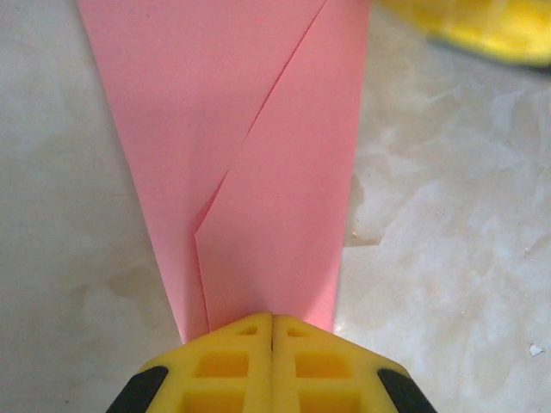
The camera sees point (x=368, y=329) at a depth of 11 cm.
The z-distance from the camera to the paper plane at (x=258, y=172) is 9 cm.
Depth comparison of point (x=350, y=130) and point (x=62, y=317): the farther is point (x=350, y=130).
Point (x=82, y=357) sits 8 cm from the camera.
Taking depth into account, the paper plane at (x=258, y=172) and point (x=450, y=120) are 8 cm apart.
Weighing point (x=450, y=120) against point (x=205, y=196) for camera distance, the nearer is point (x=205, y=196).
Measured from the camera, point (x=353, y=92) is 10 cm away.
